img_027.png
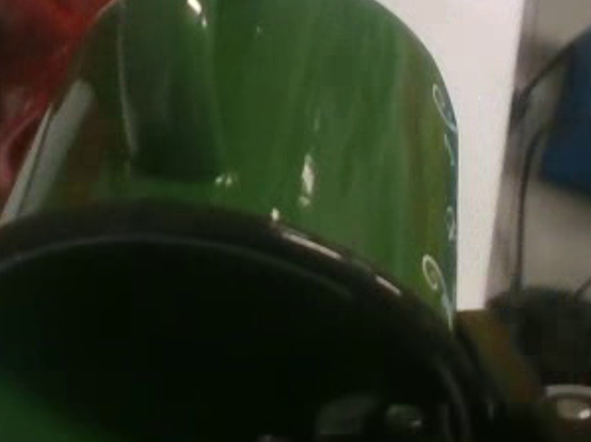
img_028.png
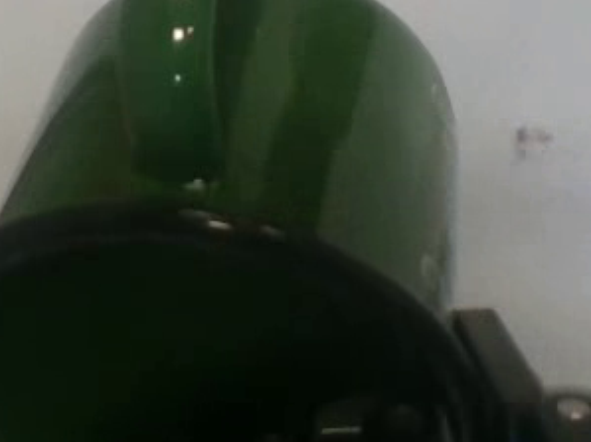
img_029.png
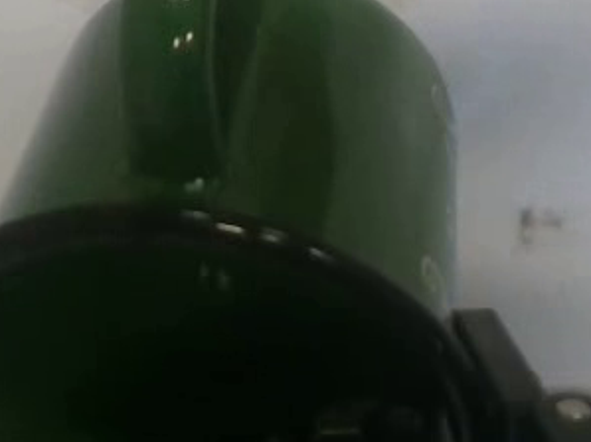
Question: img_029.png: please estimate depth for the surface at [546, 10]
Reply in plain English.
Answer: Roughly 25 cm.

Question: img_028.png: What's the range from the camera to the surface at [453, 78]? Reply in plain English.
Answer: Looks like 34 cm.

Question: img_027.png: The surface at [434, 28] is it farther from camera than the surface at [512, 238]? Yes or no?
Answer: No

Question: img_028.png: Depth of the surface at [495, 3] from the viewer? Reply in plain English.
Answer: The depth is 33 cm.

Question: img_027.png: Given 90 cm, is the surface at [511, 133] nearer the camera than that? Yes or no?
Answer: No

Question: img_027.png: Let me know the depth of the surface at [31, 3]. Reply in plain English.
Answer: The surface at [31, 3] sits about 34 cm away.

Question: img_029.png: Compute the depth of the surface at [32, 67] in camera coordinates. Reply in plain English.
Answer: Estimated at 29 cm.

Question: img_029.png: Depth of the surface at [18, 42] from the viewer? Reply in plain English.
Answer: Maybe 29 cm.

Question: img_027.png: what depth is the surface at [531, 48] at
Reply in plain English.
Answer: 117 cm, roughly.

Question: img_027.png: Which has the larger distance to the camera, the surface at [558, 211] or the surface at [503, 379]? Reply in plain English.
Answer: Looks like the surface at [558, 211].

